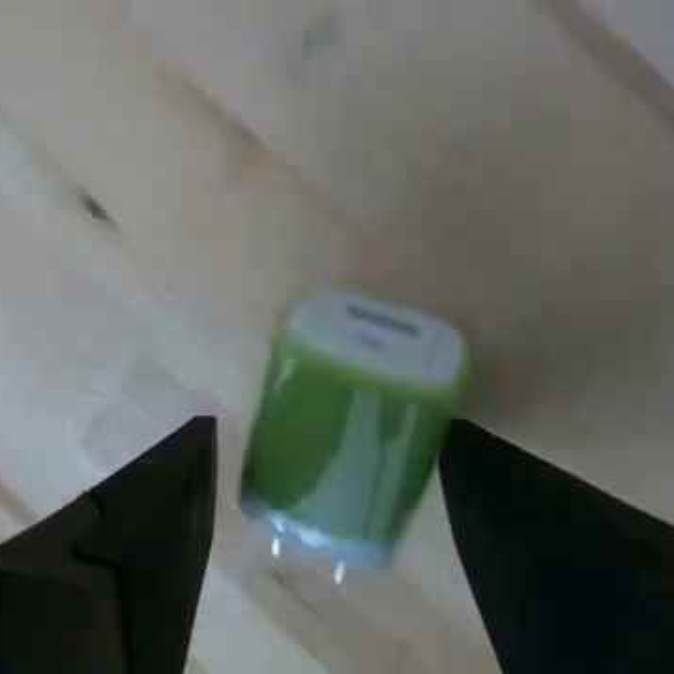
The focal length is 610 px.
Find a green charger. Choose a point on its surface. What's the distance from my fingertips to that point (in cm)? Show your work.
Where the fingertips would meet: pixel (331, 446), depth ≈ 10.9 cm
Green charger: pixel (366, 375), depth ≈ 8.4 cm
Forward = object depth - fingertip depth = 8.4 - 10.9 = -2.5 cm
Right of the fingertips ≈ 0.2 cm
Down from the fingertips ≈ -1.4 cm
Straight-line distance = √(forward² + right² + down²) = √((-2.5)² + 0.2² + (-1.4)²) = 2.9 cm
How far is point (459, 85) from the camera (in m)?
0.088
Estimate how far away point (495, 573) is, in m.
0.085
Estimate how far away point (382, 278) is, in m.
0.104
